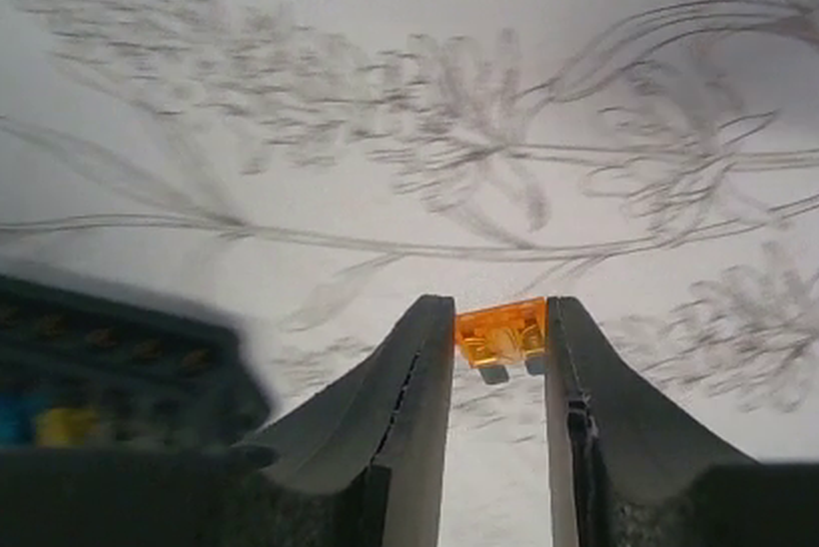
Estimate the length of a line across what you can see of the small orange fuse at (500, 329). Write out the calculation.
Physical span ≈ 1.1 cm
Edges: (499, 308), (504, 368)
Span in the image = √((504 - 499)² + (368 - 308)²) = 60 px
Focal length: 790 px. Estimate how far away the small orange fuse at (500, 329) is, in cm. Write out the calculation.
Depth = focal length × physical span / span in the image = 790 × 1.1 / 60 = 14.5 cm
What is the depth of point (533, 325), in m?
0.146
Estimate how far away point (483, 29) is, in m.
0.189
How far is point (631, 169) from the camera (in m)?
0.194
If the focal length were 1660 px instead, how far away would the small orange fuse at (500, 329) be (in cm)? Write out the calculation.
Depth = focal length × physical span / span in the image = 1660 × 1.1 / 60 = 30.4 cm
